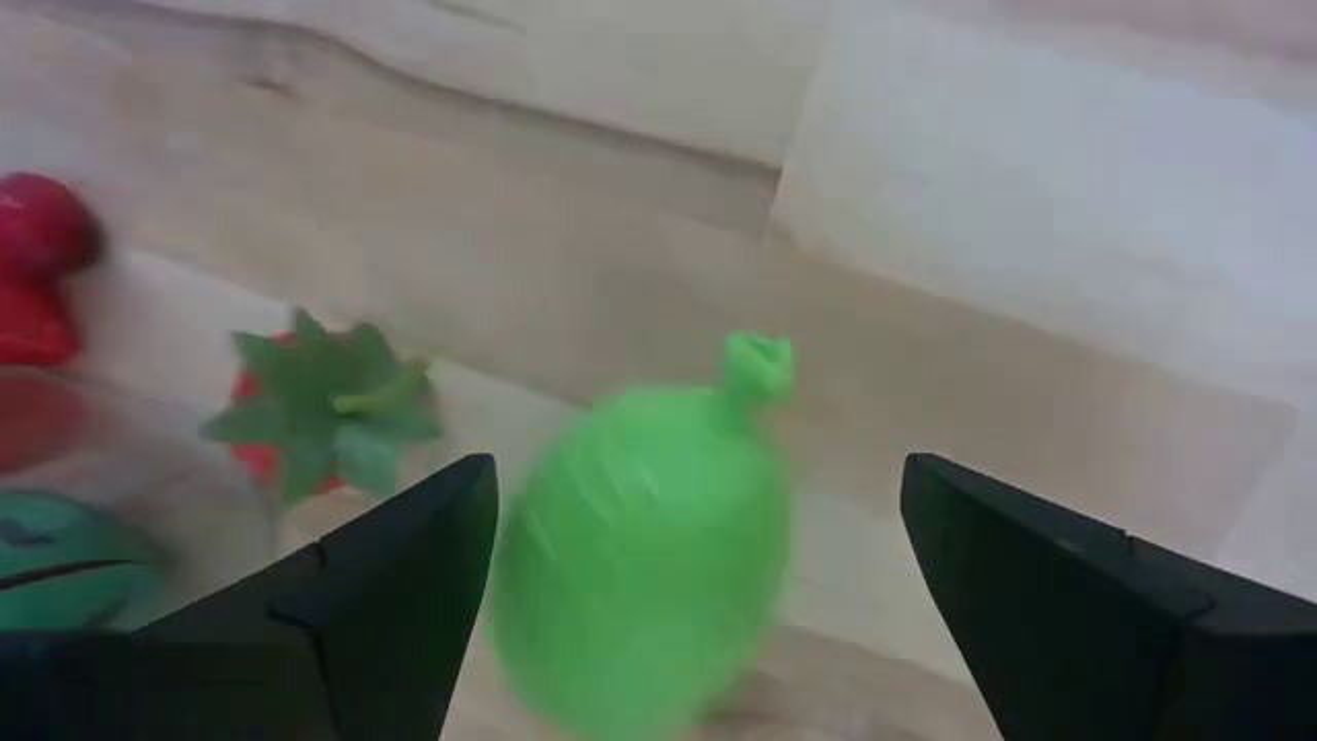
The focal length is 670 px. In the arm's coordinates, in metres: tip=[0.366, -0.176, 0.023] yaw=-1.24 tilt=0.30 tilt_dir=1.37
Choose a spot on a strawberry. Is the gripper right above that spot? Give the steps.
Strawberry: pixel (48, 223)
Spot straight below the gripper: (743, 435)
Offset right in the image ≈ -0.149 m
Offset up in the image ≈ 0.042 m
Image right, in the arm's axes = (cos(yaw), sin(yaw)) = (cos(-1.24), sin(-1.24)) = (0.325, -0.946)
Image up, in the arm's axes = (-sin(yaw), cos(yaw)) = (0.946, 0.325)
Move = offset right × image right + offset up × image up = -0.149 × (0.325, -0.946) + 0.042 × (0.946, 0.325) = (-0.009, 0.155) m
Target = tip + move = (0.366, -0.176) + (-0.009, 0.155) = (0.357, -0.021) m
Length of the move = √((-0.009)² + 0.155²) = 0.155 m
Lined up (within 0.02 m)? 0.155 ≥ 0.02, so no
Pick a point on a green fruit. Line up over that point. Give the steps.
Green fruit: pixel (79, 565)
Spot straight below the gripper: (743, 435)
Offset right in the image ≈ -0.144 m
Offset up in the image ≈ -0.033 m
Image right, in the arm's axes = (cos(yaw), sin(yaw)) = (cos(-1.24), sin(-1.24)) = (0.325, -0.946)
Image up, in the arm's axes = (-sin(yaw), cos(yaw)) = (0.946, 0.325)
Move = offset right × image right + offset up × image up = -0.144 × (0.325, -0.946) + (-0.033) × (0.946, 0.325) = (-0.078, 0.125) m
Target = tip + move = (0.366, -0.176) + (-0.078, 0.125) = (0.288, -0.051) m
Length of the move = √((-0.078)² + 0.125²) = 0.147 m
Lined up before the move (within 0.02 m)? 0.147 ≥ 0.02, so no
